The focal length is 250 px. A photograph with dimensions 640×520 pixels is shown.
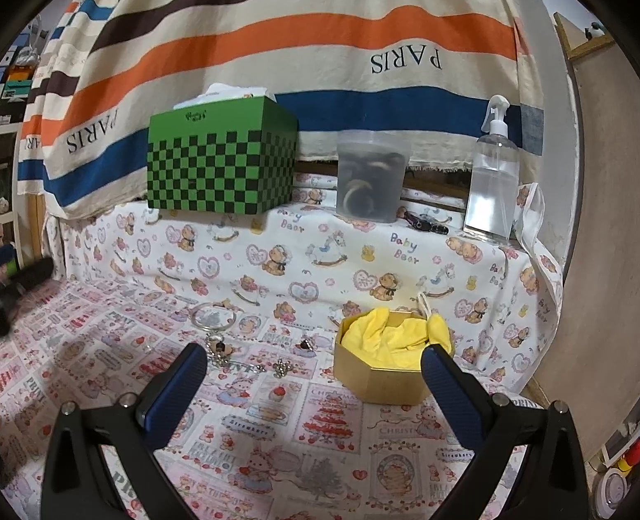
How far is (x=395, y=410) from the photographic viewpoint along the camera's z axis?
19.0cm

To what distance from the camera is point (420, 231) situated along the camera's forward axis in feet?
0.895

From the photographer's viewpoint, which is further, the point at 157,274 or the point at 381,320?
the point at 157,274

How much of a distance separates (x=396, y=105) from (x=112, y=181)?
0.462 m

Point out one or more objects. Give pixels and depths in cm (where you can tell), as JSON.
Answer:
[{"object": "dark pendant", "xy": [305, 346], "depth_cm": 28.1}, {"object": "clear spray bottle", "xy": [492, 175]}, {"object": "bead chain", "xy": [219, 347]}, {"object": "green checked tissue box", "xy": [221, 167], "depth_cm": 25.3}, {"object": "clear bangle", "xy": [213, 315]}, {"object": "gold octagonal box", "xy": [379, 377], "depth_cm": 19.1}]

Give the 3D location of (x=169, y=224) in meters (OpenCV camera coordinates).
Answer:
(-0.212, -0.052, 0.311)

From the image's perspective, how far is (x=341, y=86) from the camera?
1.004 feet

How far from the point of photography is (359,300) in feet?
0.988

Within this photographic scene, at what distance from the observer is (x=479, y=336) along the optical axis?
11.10 inches

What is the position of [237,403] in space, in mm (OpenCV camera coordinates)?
(-71, 123, 184)

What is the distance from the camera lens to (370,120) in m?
0.329

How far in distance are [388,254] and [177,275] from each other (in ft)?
0.965

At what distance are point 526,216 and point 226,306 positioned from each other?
0.442m

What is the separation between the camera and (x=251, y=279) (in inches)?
12.26

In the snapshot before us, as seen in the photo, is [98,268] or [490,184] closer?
[490,184]

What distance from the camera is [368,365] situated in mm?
194

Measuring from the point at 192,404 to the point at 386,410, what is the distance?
0.172 m

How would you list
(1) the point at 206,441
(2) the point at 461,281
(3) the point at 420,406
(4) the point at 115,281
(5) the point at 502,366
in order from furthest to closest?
(4) the point at 115,281
(5) the point at 502,366
(2) the point at 461,281
(3) the point at 420,406
(1) the point at 206,441
